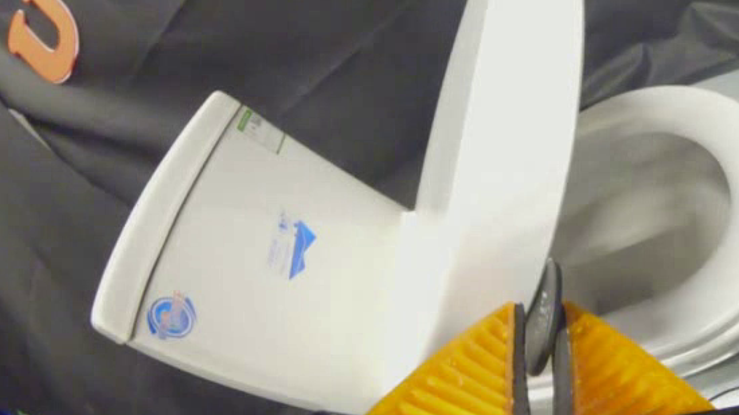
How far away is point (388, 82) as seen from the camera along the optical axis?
40.82 inches

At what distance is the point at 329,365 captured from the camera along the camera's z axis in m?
0.47

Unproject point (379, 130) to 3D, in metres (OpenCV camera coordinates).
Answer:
(0.025, -0.237, 1.178)

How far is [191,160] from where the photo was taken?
472mm

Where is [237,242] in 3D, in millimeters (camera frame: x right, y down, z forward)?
(-153, 49, 472)

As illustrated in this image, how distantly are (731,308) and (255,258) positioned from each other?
1.490 feet

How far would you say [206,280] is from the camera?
16.68 inches

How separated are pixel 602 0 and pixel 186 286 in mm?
1005

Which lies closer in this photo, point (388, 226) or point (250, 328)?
point (250, 328)

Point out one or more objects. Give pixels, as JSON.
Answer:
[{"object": "toilet lid", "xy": [504, 116]}]

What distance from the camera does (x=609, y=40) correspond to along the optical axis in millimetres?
850

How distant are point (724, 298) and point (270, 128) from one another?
1.858 feet

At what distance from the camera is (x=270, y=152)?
1.870 feet

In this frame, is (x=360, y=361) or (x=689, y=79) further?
(x=689, y=79)

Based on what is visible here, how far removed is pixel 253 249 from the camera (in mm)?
483

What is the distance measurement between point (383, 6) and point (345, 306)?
720 millimetres

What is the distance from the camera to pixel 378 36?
92.9 cm

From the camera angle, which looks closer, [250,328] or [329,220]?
[250,328]
